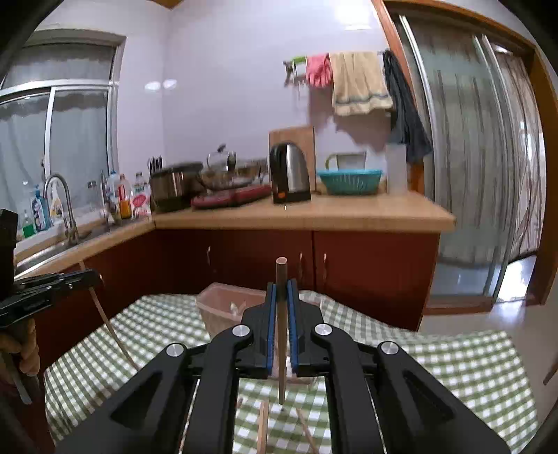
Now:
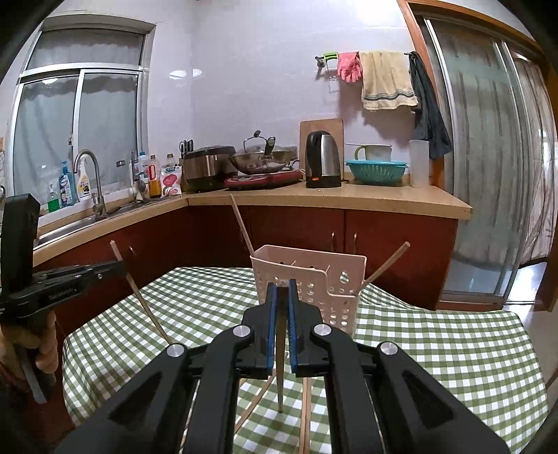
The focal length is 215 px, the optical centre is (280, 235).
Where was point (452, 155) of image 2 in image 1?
[431, 157]
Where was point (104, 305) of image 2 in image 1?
[80, 335]
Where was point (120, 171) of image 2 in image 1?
[91, 192]
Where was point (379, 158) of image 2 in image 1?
[352, 166]
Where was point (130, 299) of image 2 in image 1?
[101, 330]
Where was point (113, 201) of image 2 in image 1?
[85, 224]
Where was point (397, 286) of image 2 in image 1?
[375, 305]
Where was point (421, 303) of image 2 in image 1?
[402, 322]
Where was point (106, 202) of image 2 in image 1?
[78, 225]
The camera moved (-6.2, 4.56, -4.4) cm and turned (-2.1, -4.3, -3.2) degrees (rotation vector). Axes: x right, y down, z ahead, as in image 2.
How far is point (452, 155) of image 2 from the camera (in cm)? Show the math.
Same point in image 1: (431, 157)
Lens distortion: too large to triangulate
Depth by eye ≈ 85.9 cm
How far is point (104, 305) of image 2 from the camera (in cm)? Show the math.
Same point in image 1: (80, 335)
Lens distortion: too large to triangulate
Depth by eye ≈ 55.5 cm
